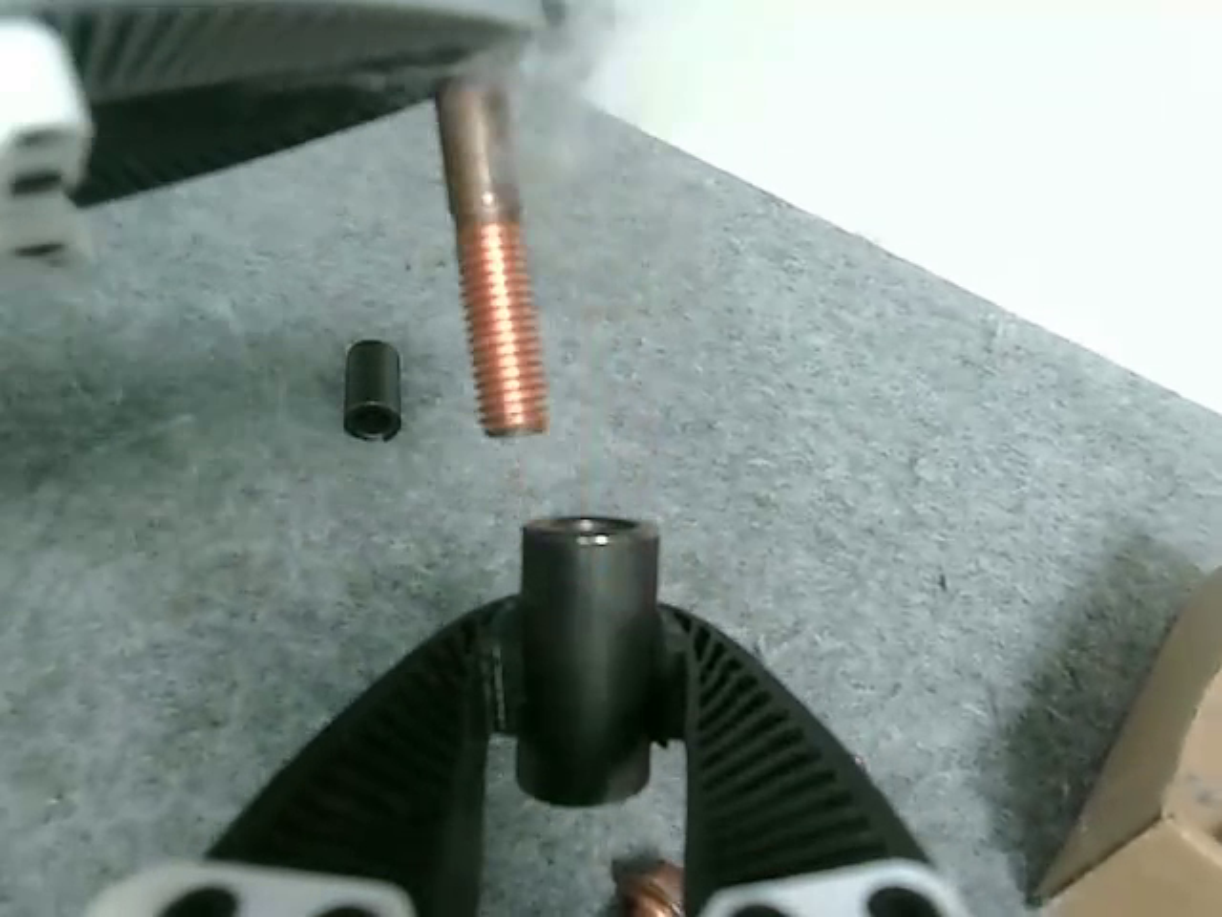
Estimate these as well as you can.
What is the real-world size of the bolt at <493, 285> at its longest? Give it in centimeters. approximately 4.6 centimeters
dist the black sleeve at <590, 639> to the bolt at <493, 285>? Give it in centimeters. approximately 4.9 centimeters
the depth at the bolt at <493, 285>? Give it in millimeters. approximately 112 millimeters
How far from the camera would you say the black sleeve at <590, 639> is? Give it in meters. approximately 0.116 meters
